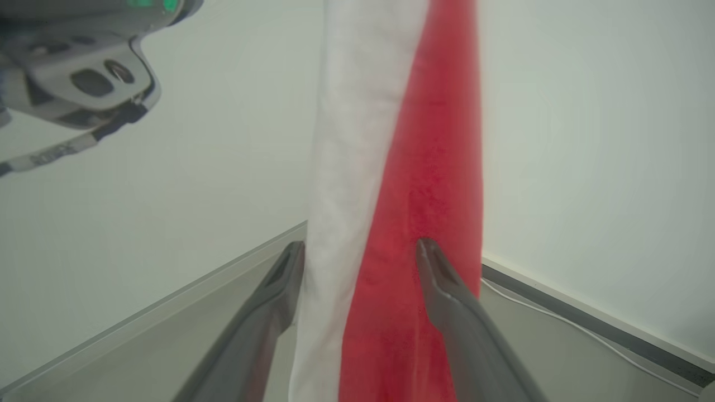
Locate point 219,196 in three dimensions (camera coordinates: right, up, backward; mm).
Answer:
(-334, 62, -671)

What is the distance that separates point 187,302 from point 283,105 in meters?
0.523

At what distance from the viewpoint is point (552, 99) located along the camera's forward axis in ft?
1.632

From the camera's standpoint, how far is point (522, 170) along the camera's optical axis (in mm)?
556

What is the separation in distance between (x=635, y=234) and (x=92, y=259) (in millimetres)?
1019

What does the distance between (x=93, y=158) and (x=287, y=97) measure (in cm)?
40.8

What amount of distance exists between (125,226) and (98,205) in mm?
65

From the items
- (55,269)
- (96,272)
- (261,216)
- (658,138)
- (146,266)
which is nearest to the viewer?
(658,138)

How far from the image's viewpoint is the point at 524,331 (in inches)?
20.03

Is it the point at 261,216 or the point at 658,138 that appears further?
the point at 261,216

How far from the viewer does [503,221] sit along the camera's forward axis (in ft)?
1.936

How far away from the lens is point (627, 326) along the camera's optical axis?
1.550ft

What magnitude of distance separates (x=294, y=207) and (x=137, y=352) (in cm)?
49.6

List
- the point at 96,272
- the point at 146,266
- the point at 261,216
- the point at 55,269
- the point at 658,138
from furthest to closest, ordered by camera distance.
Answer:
the point at 261,216, the point at 146,266, the point at 96,272, the point at 55,269, the point at 658,138

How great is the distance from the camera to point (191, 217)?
0.641 meters

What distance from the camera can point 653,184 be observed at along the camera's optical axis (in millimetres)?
440

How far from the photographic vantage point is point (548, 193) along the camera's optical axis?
563mm

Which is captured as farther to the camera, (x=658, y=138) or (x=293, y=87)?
(x=293, y=87)

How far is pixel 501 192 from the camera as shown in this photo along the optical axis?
0.563 m

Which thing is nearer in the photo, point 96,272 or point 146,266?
point 96,272

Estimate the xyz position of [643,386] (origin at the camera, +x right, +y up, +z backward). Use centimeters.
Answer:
(46.2, -26.5, -41.2)

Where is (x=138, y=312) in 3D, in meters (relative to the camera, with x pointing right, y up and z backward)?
(-0.504, -0.210, -0.627)

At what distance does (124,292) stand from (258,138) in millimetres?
458
